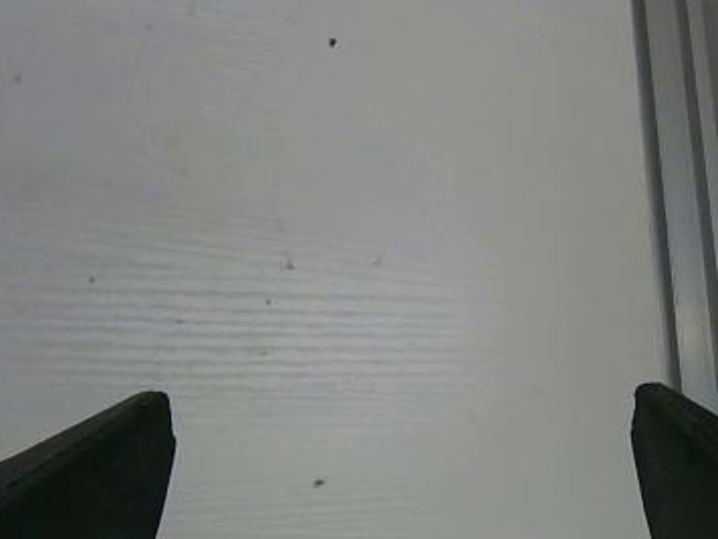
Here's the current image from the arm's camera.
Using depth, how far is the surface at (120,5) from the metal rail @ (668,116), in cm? 27.4
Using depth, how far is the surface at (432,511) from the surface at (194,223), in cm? 14.8
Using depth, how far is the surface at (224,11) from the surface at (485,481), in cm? 22.7
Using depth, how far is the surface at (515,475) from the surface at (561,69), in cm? 20.0
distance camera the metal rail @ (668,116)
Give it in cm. 41.5
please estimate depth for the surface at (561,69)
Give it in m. 0.394
